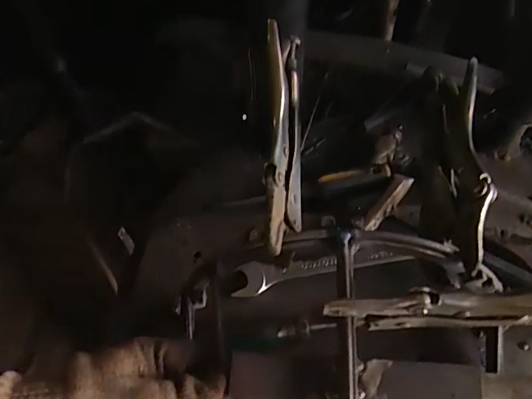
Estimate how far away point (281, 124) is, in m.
0.302
